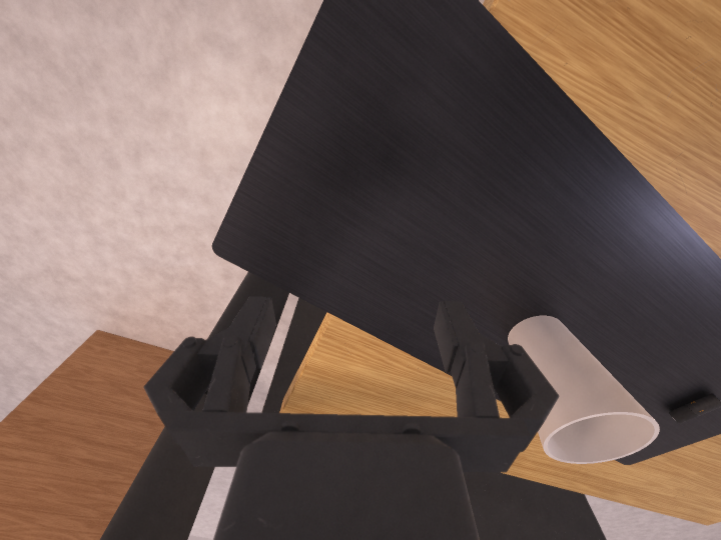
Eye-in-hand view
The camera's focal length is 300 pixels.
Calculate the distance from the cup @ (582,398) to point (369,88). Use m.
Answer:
Around 0.260 meters.
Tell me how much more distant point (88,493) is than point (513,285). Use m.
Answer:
Around 0.723 meters.
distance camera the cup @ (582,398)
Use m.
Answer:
Around 0.213 meters.
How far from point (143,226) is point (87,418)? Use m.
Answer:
Around 0.779 meters.
